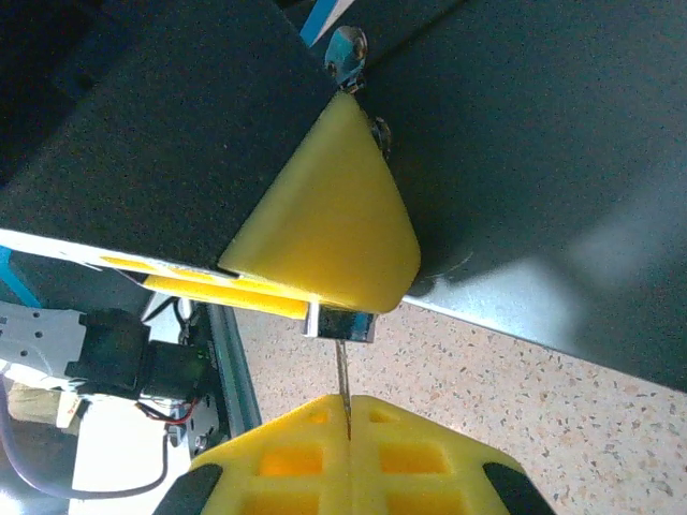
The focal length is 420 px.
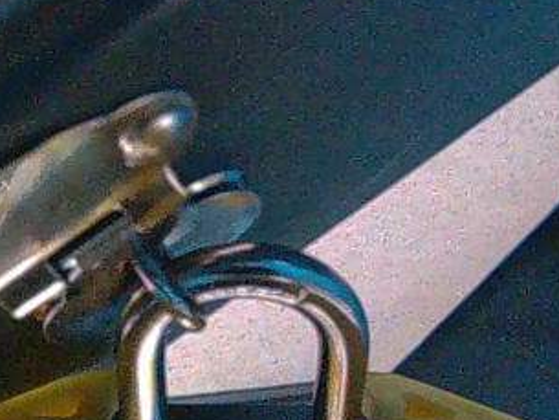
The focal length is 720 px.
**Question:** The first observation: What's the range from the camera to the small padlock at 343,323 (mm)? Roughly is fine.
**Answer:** 86

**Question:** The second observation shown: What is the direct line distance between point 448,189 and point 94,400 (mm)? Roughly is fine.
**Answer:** 440

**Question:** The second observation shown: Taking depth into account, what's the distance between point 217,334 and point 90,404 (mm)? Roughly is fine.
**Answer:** 371

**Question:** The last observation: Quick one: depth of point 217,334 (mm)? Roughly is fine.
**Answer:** 446

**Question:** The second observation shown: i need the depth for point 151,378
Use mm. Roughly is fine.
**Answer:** 65

